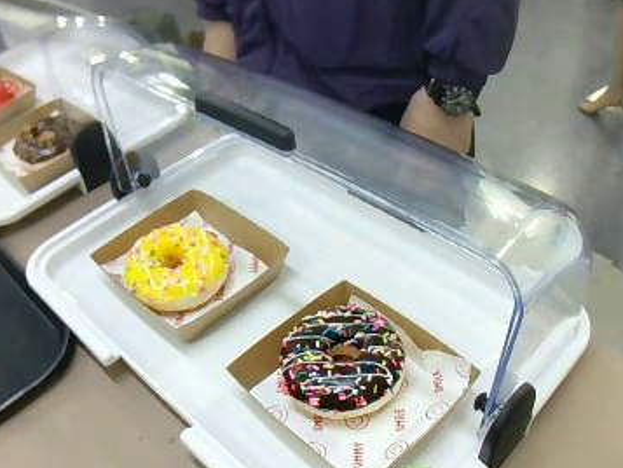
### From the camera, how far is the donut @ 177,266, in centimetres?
55.0

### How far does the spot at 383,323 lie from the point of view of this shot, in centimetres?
47.7

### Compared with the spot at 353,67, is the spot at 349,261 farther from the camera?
no

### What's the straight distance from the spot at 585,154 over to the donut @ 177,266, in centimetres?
209.0

